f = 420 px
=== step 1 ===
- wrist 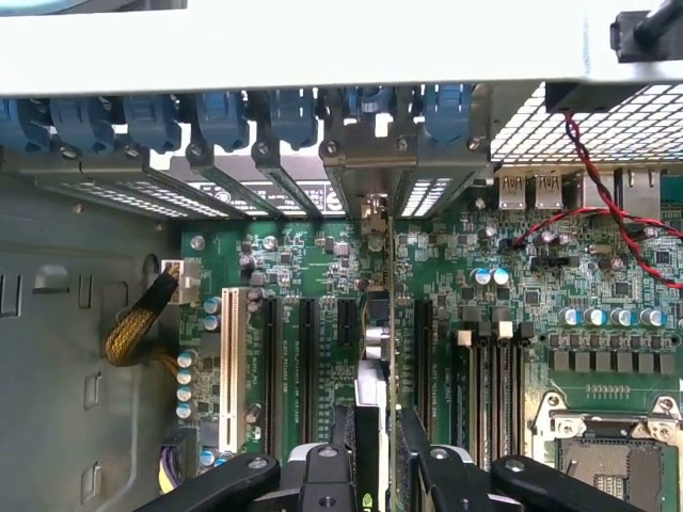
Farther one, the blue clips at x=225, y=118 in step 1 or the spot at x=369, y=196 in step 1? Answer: spot at x=369, y=196 in step 1
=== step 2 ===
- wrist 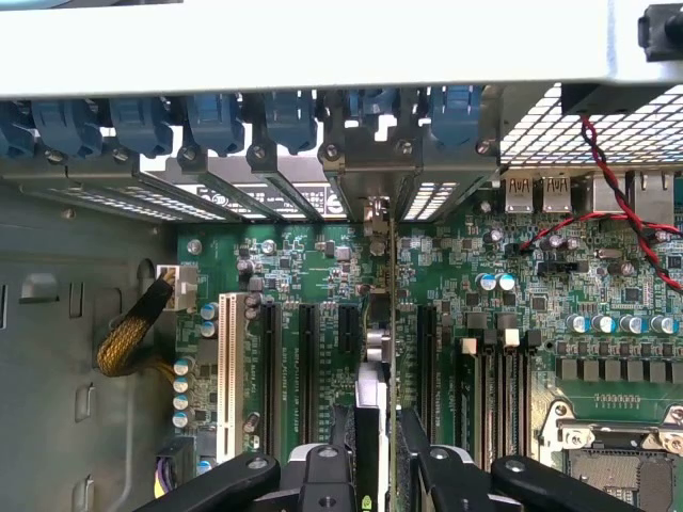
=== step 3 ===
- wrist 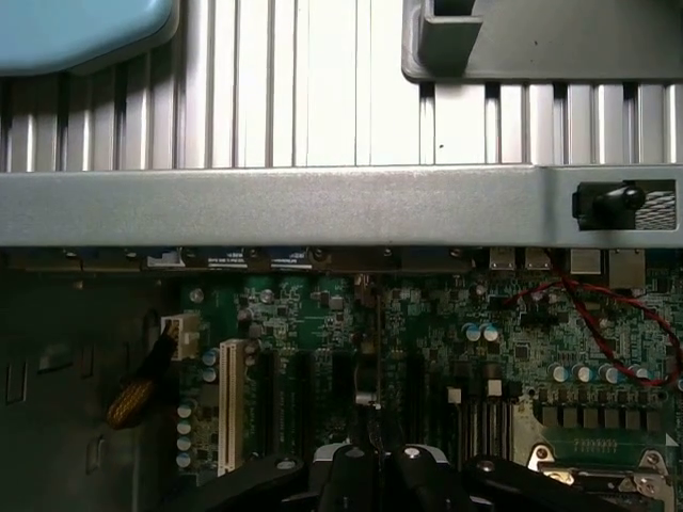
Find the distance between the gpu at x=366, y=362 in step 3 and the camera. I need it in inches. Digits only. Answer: 9.0
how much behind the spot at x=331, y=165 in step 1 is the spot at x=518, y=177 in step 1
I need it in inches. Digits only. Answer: 3.3
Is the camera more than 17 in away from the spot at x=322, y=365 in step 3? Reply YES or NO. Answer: NO
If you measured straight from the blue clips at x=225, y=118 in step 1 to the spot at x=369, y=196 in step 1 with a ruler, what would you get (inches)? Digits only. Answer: 2.9
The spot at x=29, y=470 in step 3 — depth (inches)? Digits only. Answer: 5.8
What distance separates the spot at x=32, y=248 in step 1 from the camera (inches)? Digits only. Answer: 5.7
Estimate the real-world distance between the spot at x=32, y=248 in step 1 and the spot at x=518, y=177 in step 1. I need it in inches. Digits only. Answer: 8.2
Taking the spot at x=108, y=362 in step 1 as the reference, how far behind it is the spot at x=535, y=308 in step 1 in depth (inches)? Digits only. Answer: 1.4
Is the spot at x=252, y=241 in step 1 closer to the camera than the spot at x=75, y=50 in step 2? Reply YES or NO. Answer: NO
